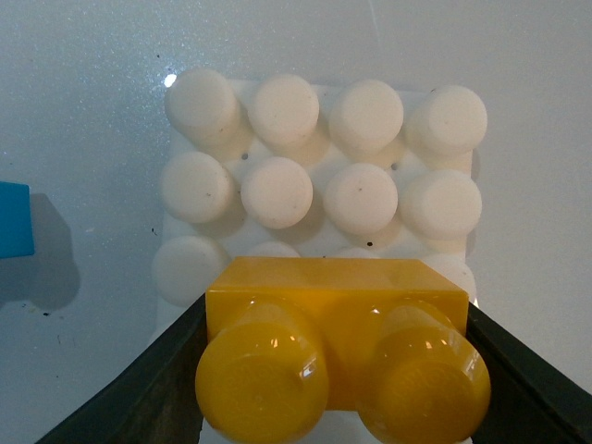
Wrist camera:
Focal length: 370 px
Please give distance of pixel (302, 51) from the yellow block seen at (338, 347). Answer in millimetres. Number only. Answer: 128
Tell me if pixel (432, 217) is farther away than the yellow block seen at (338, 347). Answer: yes
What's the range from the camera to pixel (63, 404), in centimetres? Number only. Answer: 15.9
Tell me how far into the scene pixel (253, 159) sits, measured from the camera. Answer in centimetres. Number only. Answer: 14.3
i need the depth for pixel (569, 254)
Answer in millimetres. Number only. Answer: 156
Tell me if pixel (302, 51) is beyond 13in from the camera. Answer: no
